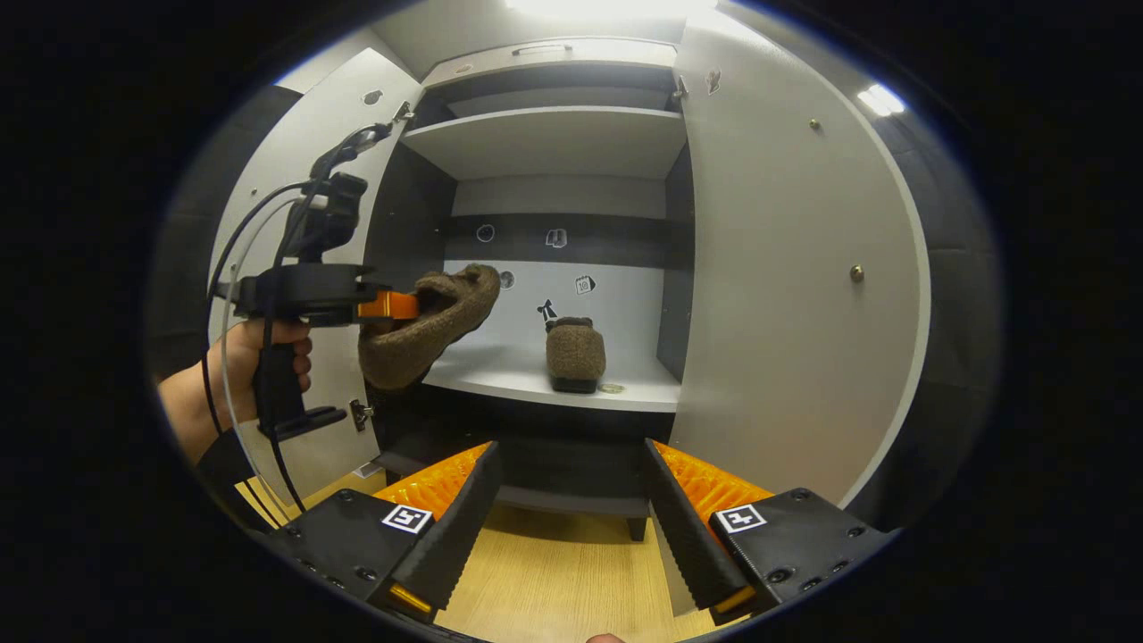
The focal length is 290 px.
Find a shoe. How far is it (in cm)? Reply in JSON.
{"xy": [577, 358], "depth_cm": 33.0}
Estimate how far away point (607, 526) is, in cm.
38.8
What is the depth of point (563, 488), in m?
0.36
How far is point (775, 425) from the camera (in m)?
0.13
